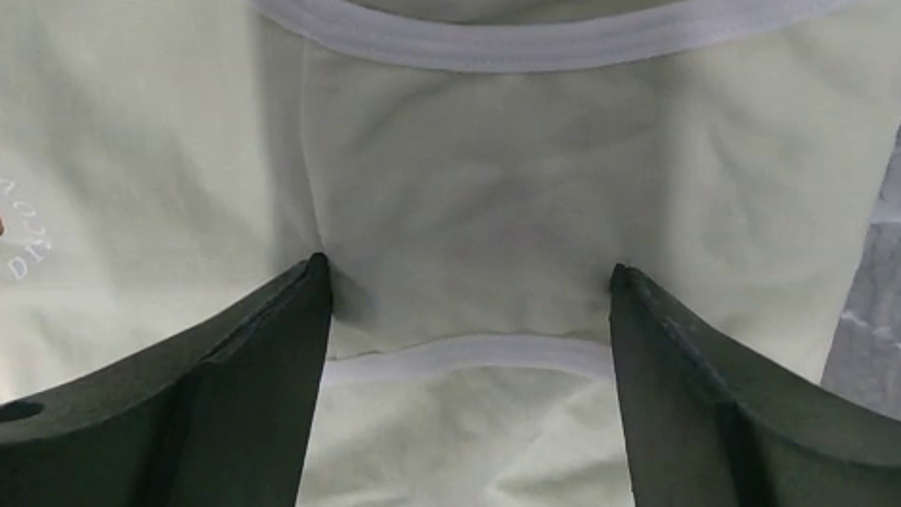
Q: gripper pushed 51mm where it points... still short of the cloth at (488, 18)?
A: no
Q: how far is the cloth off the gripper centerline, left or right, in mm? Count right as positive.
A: 4
